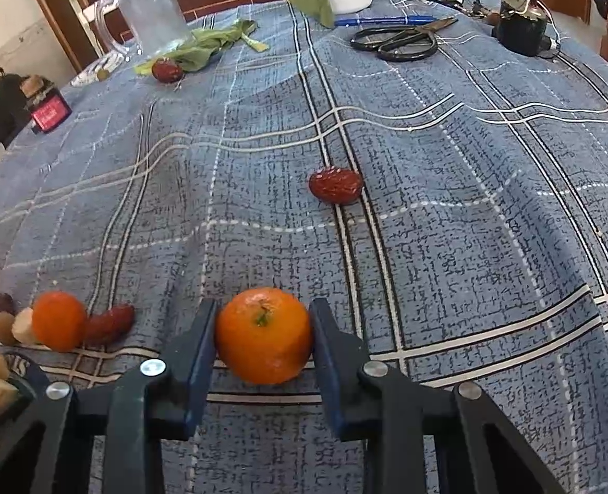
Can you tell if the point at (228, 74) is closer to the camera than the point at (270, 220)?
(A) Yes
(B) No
(B) No
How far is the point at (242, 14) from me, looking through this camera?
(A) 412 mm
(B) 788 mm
(A) 412 mm
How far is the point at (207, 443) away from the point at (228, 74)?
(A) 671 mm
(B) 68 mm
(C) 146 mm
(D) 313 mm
(D) 313 mm
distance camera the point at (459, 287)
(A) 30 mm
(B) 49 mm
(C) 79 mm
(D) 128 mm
(D) 128 mm
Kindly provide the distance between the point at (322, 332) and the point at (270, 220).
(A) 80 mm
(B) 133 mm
(A) 80 mm
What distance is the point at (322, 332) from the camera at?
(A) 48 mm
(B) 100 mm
(B) 100 mm
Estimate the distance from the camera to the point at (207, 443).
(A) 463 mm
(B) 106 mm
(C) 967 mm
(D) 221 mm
(B) 106 mm
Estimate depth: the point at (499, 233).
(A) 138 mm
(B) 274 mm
(A) 138 mm
